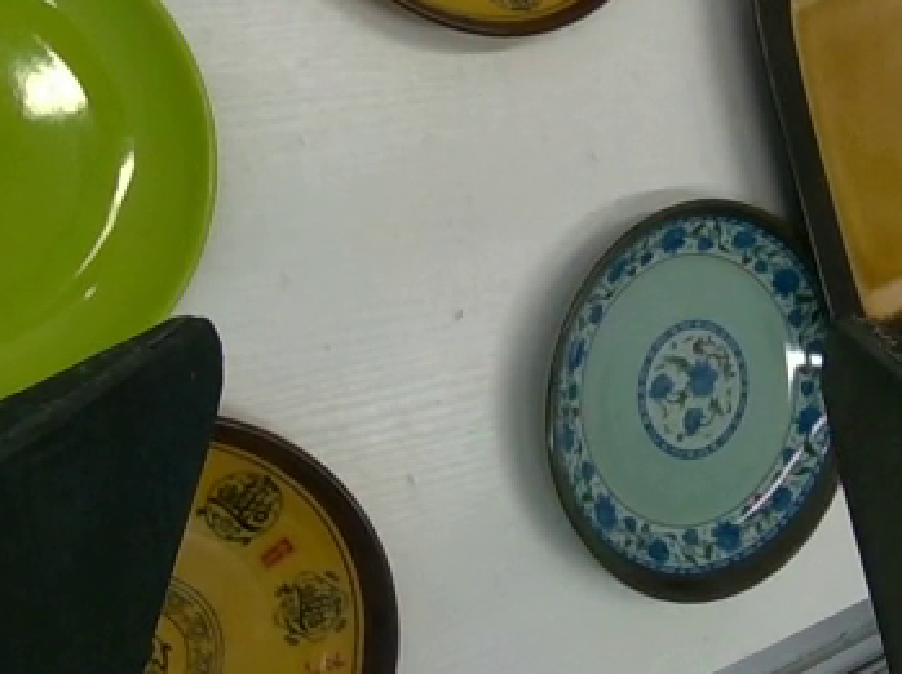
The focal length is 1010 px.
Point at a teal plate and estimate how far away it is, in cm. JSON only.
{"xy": [691, 437], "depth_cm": 38.8}
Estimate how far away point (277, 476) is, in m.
0.301
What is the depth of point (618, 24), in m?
0.379
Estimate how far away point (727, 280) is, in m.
0.398
